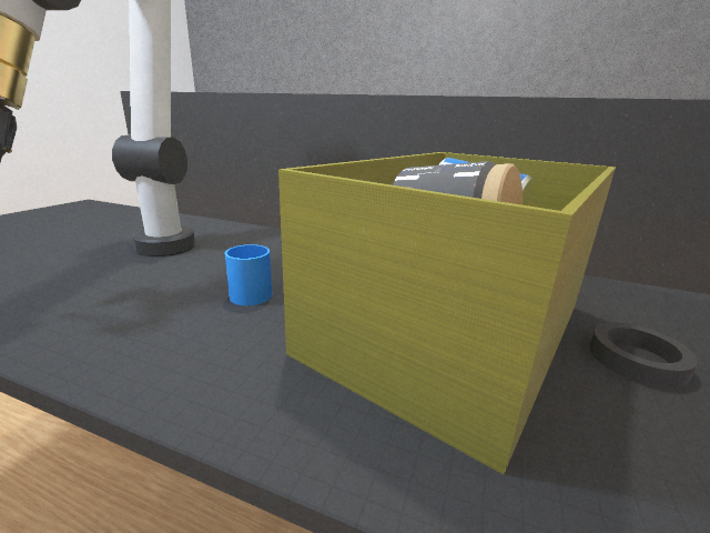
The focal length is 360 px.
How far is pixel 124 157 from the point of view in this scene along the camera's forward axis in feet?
2.207

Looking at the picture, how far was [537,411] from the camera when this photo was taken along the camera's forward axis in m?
0.371

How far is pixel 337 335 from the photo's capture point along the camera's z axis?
0.379 meters

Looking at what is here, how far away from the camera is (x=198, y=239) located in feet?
2.753

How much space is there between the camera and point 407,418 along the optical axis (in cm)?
35.1

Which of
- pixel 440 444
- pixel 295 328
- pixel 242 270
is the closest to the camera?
pixel 440 444

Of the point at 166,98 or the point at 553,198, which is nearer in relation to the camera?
the point at 553,198

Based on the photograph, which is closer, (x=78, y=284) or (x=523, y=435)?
(x=523, y=435)

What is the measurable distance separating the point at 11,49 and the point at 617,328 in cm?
81.8

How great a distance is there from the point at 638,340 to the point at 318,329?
1.400ft

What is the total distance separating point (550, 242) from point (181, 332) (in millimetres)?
445

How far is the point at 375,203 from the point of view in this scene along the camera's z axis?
11.98 inches

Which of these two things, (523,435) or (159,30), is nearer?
(523,435)

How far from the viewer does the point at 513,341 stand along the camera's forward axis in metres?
0.265

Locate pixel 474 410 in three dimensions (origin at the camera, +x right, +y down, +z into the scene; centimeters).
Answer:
(9.9, 11.9, 30.2)

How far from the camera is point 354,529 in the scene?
26.2cm

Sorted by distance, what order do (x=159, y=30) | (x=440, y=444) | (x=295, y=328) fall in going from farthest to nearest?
(x=159, y=30)
(x=295, y=328)
(x=440, y=444)

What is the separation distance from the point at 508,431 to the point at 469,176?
0.207 metres

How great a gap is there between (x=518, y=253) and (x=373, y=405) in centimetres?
21.6

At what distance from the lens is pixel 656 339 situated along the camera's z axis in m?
0.470

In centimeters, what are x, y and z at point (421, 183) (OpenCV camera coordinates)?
(5.9, -7.4, 32.6)

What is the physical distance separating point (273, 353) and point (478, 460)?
0.252m

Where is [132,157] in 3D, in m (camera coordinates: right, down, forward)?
(-0.408, -0.201, 0.670)
